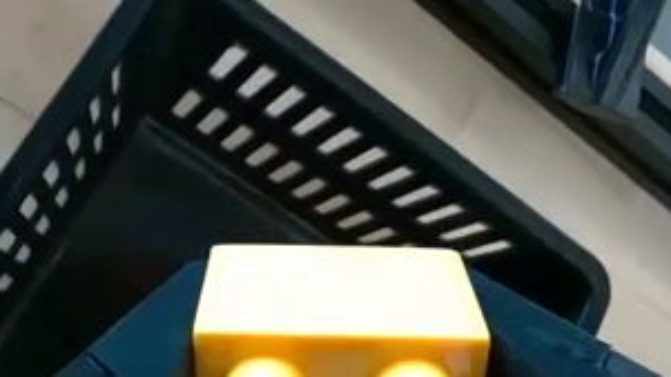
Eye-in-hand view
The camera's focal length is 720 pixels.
Question: whats closer to the camera pixel column 179, row 90 or the black basket located at column 228, row 184
Answer: pixel column 179, row 90

Question: Measure the straight-line distance from the black basket located at column 228, row 184 to the yellow block located at column 337, row 366. Use m.
Answer: 0.103 meters

Question: quick check: the yellow block located at column 337, row 366 or pixel column 5, row 3 closer to cam?
Answer: the yellow block located at column 337, row 366

Question: How far from the camera would you say pixel column 400, row 273 is? Use m.
Answer: 0.094 meters

Question: Compute the depth difference, pixel column 257, row 213 minus pixel column 389, row 358. Use m.
Answer: 0.099 meters

Question: Estimate how far from the lens pixel column 281, row 353 is. Use m.
Answer: 0.082 meters

Question: Tell me the distance from the camera to pixel column 255, row 25. Use m.
Answer: 0.133 meters

